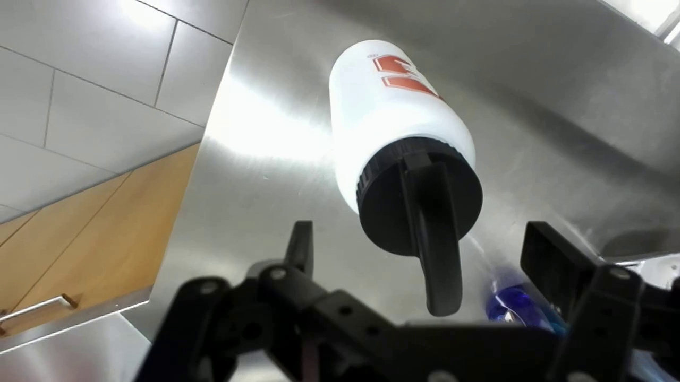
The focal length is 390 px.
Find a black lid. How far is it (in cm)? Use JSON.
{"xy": [418, 187], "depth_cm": 17.5}
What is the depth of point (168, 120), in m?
1.326
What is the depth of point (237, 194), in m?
0.484
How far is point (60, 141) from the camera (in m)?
1.337
